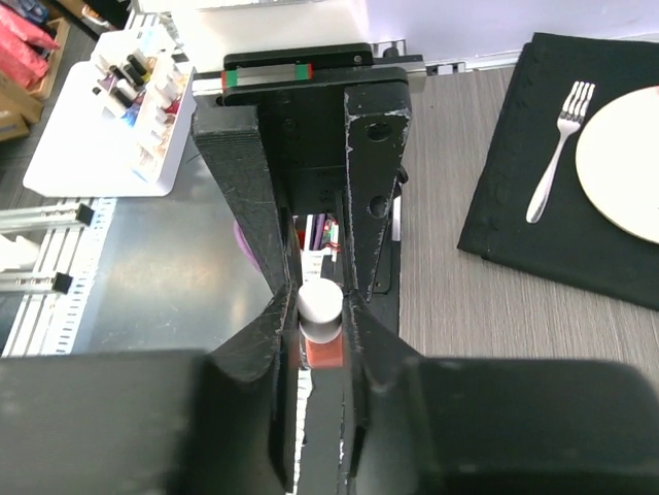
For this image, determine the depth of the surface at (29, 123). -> 211.9 centimetres.
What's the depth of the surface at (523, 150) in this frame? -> 50.3 centimetres.
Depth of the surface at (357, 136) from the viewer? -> 13.1 centimetres.
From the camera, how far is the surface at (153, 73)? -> 64.8 centimetres.
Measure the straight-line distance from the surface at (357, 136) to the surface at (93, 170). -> 66.7 centimetres.
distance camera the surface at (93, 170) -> 65.7 centimetres.
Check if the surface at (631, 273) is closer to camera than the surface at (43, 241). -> Yes.
